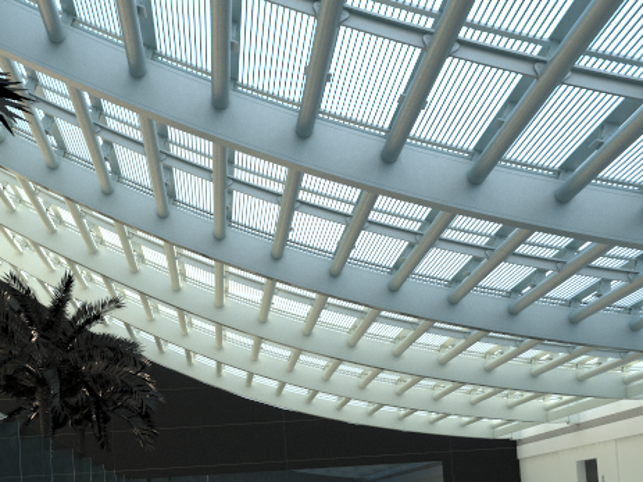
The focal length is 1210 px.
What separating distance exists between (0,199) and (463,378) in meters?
10.1

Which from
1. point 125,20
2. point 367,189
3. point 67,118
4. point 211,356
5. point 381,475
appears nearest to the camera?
point 125,20

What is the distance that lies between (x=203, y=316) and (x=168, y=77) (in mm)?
12179

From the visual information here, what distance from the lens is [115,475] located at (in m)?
28.7

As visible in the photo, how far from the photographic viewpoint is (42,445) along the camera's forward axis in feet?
54.7

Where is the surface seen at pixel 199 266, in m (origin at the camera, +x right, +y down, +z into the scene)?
(-2.25, 0.46, 22.32)

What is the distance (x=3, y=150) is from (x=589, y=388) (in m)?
13.0

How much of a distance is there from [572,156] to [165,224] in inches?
312

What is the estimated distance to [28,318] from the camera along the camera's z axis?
25250 millimetres

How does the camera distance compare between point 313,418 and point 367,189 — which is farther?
point 313,418

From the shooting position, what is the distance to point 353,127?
13.5 metres

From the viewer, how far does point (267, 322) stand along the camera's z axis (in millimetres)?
25137

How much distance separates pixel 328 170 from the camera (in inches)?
523

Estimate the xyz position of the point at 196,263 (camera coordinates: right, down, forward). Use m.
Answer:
(-2.30, 0.41, 22.33)

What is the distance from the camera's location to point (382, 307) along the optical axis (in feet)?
63.0

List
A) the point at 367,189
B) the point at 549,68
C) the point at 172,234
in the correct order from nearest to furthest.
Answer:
the point at 549,68 < the point at 367,189 < the point at 172,234

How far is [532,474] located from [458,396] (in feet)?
21.1

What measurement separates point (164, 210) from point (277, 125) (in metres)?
5.84

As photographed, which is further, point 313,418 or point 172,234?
point 313,418

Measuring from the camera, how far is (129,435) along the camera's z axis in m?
36.8

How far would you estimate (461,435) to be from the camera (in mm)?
37153

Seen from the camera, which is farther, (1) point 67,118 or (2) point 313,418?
(2) point 313,418

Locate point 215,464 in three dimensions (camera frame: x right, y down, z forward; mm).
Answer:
(-3240, 6881, 36817)
